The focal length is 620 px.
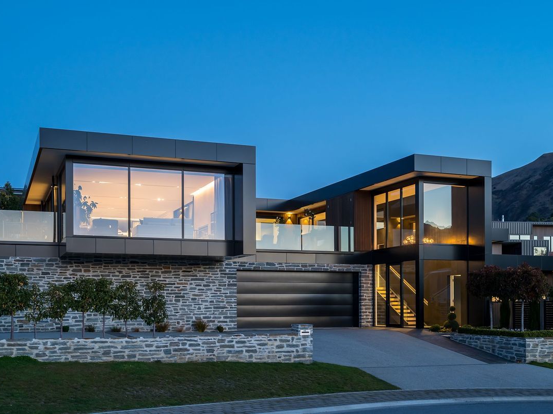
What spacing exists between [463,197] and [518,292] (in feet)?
15.4

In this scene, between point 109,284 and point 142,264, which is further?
point 142,264

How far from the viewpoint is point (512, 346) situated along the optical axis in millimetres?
16972

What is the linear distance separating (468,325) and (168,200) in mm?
10487

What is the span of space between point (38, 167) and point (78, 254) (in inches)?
120

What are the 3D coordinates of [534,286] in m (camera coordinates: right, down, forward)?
(7.32, 2.26, 17.66)

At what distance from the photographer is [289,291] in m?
21.6

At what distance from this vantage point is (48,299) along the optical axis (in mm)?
13553

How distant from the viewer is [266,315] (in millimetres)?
21216

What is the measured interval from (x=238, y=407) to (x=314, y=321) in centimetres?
1169

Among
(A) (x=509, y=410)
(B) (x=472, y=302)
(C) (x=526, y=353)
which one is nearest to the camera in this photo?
(A) (x=509, y=410)

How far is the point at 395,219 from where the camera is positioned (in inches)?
865

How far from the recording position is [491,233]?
67.8 ft

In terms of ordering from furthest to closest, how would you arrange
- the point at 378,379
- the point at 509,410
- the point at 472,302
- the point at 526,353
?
1. the point at 472,302
2. the point at 526,353
3. the point at 378,379
4. the point at 509,410

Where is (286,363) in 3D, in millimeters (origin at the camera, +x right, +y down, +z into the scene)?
(228, 3667, 14413)

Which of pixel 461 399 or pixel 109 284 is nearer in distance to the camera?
pixel 461 399

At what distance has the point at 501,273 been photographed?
18.1 meters

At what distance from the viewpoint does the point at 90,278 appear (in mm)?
14076

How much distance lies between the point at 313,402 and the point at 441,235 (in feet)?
37.7

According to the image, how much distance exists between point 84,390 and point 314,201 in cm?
1671

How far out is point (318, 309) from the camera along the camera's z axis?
71.9 ft

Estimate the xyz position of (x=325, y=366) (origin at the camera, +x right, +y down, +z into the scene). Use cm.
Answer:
(112, 368, 1421)
